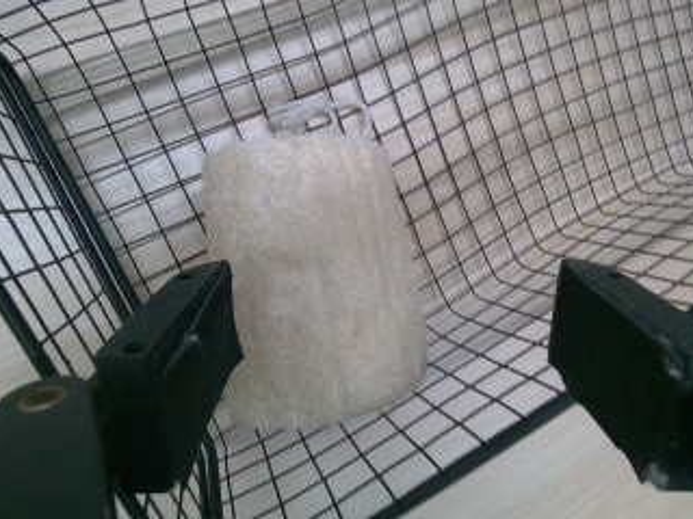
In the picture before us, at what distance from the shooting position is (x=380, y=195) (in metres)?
0.130

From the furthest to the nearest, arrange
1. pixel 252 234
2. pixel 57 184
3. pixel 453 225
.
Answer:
pixel 453 225, pixel 57 184, pixel 252 234

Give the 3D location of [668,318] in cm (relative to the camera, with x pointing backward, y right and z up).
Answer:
(-7.2, 5.0, -0.9)

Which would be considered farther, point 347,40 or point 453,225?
point 453,225

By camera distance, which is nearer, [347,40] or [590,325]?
[590,325]

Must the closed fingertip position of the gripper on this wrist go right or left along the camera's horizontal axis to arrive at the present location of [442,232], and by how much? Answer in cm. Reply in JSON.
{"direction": "right", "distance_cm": 3.0}

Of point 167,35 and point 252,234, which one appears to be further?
point 167,35

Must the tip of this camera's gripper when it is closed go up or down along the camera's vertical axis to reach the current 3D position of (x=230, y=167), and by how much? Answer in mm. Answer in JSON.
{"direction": "up", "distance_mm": 30}

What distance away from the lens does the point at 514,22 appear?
0.663 ft

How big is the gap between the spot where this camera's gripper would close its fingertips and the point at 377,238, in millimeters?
20

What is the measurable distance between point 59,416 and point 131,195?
0.386ft

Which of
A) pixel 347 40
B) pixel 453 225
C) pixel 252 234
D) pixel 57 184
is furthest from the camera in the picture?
pixel 453 225

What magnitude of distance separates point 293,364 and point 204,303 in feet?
0.143

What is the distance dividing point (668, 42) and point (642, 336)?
0.757 ft

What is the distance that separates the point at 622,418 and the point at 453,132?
14.6 cm

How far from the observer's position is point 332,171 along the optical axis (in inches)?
4.81

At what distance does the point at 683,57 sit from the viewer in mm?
235

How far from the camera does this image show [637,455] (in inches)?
2.82

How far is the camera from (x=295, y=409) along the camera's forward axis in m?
0.121

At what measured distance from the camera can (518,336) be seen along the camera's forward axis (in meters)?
0.206

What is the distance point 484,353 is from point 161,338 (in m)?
0.173

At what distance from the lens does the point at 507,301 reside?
0.214 m

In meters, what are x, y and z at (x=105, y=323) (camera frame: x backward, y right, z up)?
(-0.159, -0.082, -0.022)

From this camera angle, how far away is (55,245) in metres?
0.152

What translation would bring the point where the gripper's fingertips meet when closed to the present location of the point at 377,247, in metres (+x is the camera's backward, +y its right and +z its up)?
(-0.015, -0.002, 0.010)

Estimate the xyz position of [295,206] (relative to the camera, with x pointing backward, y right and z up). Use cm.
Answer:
(-12.0, -1.3, 1.4)

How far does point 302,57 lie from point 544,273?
5.67 inches
